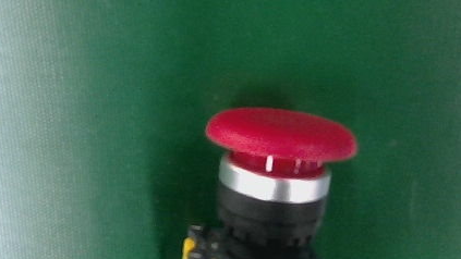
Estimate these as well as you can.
Teleop here, how wide is the red button at pixel (282,140) so I can set the jaws in millimeters? A rough figure will do.
=> 18 millimeters
If I'm looking through this camera, how far away is the red button at pixel (282,140) in millimeters? A rough figure will do.
=> 128 millimeters
how big is the red button at pixel (282,140) lengthwise
Measure in millimeters. A rough figure will do.
=> 40 millimeters
